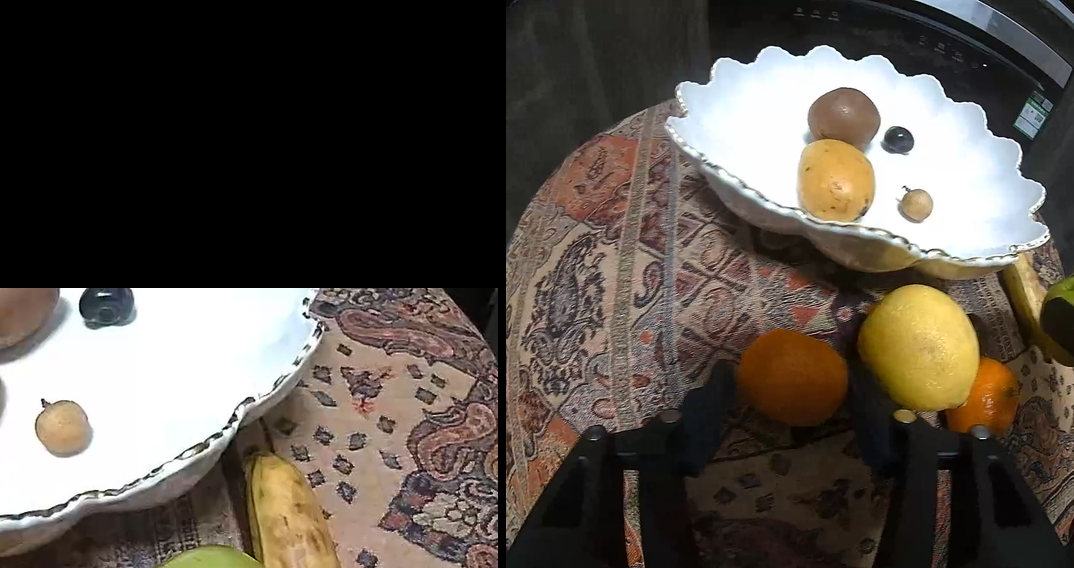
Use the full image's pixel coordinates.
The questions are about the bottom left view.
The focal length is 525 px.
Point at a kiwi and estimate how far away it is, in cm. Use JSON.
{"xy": [3, 294], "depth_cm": 23.7}
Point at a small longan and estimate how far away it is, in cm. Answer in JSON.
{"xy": [62, 428], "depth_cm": 21.7}
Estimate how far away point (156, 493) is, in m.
0.16
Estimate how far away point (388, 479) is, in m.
0.22
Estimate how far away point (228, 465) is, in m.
0.23
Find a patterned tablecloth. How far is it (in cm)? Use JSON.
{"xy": [452, 428], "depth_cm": 23.2}
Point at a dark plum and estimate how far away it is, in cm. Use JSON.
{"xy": [106, 301], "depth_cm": 26.1}
